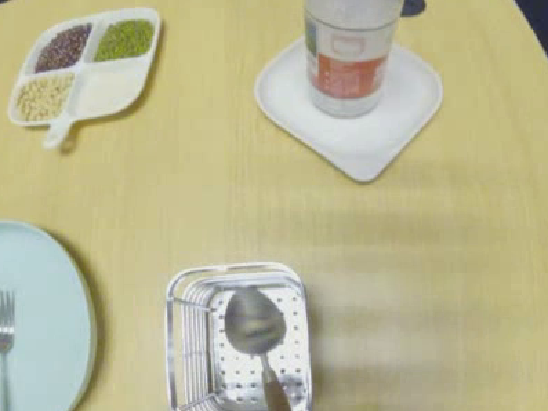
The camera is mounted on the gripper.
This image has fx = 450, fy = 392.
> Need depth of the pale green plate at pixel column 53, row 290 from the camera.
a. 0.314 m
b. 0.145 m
a.
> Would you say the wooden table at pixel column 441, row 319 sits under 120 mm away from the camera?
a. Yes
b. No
b.
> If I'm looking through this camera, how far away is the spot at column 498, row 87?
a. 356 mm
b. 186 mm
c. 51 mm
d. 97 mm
a.
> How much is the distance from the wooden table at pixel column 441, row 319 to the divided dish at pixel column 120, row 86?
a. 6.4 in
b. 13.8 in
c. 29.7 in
b.
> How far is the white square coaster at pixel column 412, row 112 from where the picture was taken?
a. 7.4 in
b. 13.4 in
b.
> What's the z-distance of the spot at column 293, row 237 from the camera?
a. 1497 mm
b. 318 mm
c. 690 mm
b.
